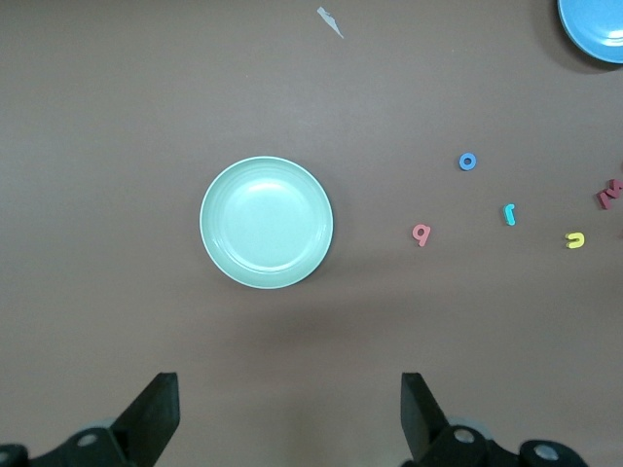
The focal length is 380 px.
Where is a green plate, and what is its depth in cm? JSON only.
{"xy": [265, 216], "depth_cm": 57.8}
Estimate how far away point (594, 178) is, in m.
0.569
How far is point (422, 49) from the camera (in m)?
0.543
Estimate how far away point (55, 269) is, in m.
0.599
